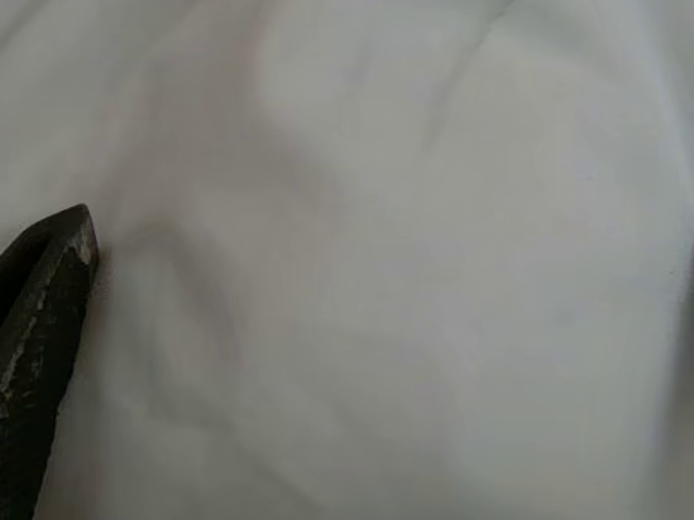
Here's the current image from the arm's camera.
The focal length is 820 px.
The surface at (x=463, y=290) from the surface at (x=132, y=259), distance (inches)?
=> 1.9
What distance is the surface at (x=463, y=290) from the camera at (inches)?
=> 4.1
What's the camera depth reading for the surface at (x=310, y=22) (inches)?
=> 4.4
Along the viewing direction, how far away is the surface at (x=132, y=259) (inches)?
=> 4.6
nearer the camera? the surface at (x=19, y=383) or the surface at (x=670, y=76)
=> surface at (x=19, y=383)
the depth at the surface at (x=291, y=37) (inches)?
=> 4.3
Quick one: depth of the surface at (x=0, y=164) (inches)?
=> 5.2
